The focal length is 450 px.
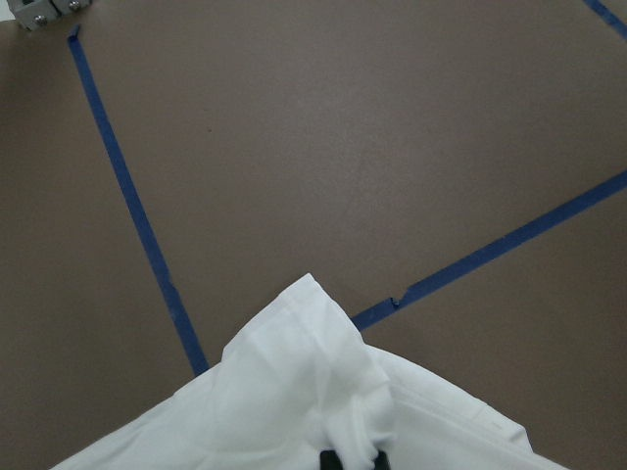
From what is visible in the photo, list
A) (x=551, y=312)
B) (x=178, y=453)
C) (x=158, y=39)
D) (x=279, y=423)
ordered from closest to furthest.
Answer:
(x=279, y=423) < (x=178, y=453) < (x=551, y=312) < (x=158, y=39)

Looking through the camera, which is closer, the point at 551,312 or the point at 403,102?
the point at 551,312

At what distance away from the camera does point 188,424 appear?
18.7 cm

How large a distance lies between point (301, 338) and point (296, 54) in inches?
10.88

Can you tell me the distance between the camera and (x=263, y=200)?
326mm

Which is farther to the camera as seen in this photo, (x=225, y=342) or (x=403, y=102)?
(x=403, y=102)

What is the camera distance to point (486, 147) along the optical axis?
1.065 feet

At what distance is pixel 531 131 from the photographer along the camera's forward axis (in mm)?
326

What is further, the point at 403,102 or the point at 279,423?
the point at 403,102

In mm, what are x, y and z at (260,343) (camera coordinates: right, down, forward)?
(-23, 45, 187)

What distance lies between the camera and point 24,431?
10.86 inches

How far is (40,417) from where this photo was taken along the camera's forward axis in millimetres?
279

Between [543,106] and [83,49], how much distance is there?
1.275ft

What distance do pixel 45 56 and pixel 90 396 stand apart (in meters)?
0.307

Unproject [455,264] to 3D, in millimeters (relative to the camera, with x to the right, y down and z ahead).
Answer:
(91, 20, 293)

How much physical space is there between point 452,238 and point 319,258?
8.9cm

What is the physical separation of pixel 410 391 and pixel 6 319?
27.8 centimetres

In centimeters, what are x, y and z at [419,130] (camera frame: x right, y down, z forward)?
(7.8, -7.6, 33.6)

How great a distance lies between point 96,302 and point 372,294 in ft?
0.611

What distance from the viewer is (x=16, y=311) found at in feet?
1.015

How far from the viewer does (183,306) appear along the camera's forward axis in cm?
30.0

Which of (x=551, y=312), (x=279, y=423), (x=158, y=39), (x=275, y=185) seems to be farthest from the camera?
(x=158, y=39)

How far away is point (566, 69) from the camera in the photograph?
0.344 metres
